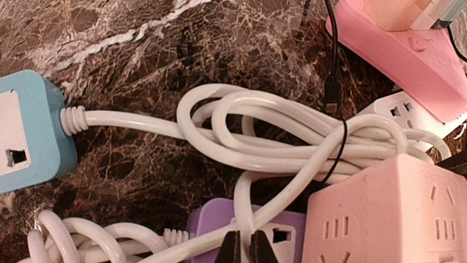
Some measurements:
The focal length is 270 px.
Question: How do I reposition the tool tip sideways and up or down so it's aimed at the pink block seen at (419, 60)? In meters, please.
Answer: 0.122 meters to the right / 0.048 meters up

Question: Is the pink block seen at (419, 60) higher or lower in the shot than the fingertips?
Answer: higher

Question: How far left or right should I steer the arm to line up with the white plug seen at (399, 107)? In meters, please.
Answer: 0.108 meters to the right

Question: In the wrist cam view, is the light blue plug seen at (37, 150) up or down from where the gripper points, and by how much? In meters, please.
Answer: 0.034 meters up

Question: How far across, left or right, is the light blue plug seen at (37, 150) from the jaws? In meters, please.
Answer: 0.086 meters to the left

